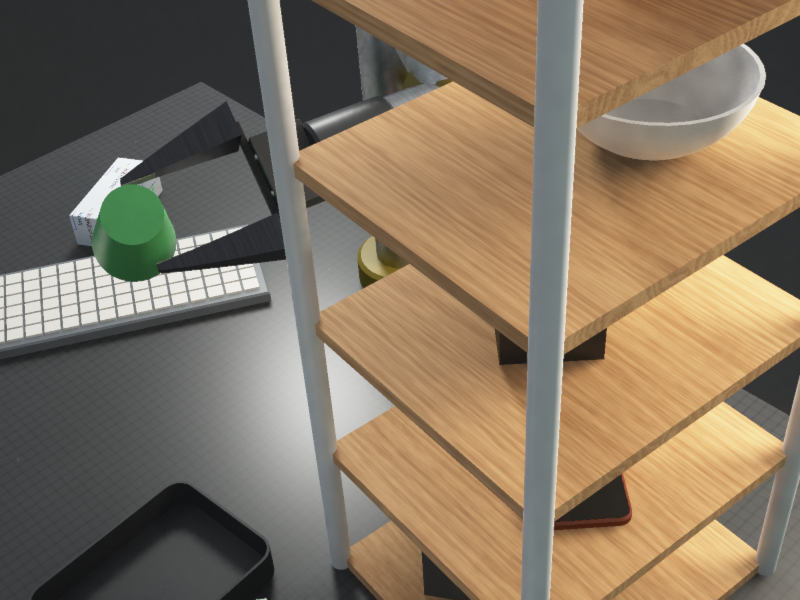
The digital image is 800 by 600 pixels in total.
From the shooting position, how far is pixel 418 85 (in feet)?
3.254

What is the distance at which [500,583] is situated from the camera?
76.2cm

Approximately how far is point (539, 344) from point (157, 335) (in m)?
0.721

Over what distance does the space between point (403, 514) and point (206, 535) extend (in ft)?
0.801

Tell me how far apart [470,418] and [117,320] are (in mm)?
594

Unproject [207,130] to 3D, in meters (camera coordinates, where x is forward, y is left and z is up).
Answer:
(0.941, 0.159, 0.140)

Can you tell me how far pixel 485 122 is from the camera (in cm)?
71.2

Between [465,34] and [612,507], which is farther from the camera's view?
[612,507]

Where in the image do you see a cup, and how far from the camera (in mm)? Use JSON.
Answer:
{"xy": [132, 234], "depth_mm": 885}

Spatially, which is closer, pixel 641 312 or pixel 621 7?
pixel 621 7

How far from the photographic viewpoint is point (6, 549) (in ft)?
3.226

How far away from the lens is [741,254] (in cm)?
250.2

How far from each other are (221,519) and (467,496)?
263 millimetres

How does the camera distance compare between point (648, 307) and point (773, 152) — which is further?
point (648, 307)

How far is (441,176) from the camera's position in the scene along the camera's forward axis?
2.196 ft

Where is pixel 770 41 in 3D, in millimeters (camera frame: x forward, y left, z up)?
(3217, -1048, 731)

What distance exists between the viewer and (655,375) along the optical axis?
28.32 inches

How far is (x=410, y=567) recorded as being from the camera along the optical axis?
0.934 m
